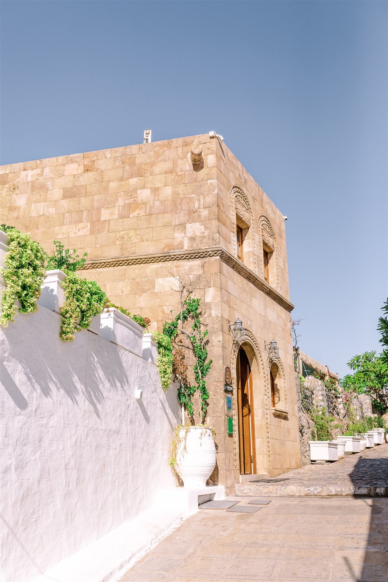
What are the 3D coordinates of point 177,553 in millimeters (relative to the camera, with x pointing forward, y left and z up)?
(5832, 176, -2830)

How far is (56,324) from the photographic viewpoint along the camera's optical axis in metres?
5.49

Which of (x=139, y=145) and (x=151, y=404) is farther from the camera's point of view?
(x=139, y=145)

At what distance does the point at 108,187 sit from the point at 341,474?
726 cm

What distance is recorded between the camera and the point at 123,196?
1067cm

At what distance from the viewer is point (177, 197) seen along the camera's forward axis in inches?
407

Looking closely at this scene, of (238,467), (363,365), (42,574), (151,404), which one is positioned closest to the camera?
(42,574)

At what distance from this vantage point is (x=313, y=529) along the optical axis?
6.27 meters

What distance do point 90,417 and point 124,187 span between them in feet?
19.4

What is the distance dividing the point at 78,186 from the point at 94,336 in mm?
5590

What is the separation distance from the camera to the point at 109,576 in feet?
16.9

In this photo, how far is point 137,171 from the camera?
35.3 ft

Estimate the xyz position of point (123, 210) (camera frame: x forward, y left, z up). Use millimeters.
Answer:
(10602, 1381, 1584)

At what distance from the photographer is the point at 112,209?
35.1ft

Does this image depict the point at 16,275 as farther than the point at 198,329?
No

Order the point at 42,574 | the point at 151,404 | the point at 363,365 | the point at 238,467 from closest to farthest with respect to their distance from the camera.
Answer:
the point at 42,574 < the point at 151,404 < the point at 238,467 < the point at 363,365

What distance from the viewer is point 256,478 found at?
9.98 metres

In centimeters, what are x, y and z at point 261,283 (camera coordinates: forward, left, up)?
(1156, -144, 16)

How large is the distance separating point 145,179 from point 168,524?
6.45m

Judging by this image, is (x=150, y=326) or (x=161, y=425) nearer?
(x=161, y=425)

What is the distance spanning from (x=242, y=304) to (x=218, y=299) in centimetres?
112

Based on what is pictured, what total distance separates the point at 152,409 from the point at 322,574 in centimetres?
346

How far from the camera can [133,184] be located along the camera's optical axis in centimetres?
1069
